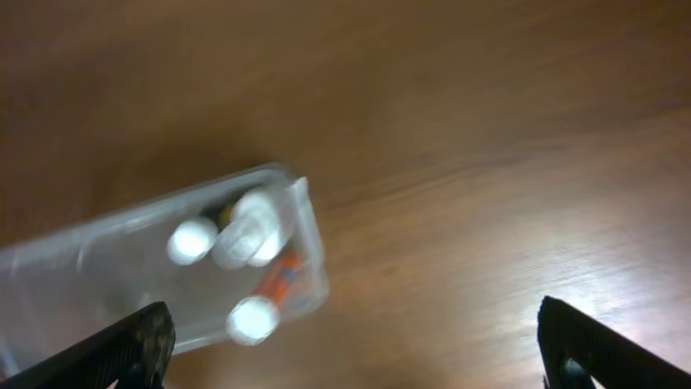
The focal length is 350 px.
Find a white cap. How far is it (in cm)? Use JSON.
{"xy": [253, 319], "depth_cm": 27.5}
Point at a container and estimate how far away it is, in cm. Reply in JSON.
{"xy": [84, 275], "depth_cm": 42.6}
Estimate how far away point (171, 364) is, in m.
0.431
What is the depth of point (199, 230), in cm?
30.4
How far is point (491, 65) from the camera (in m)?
0.370
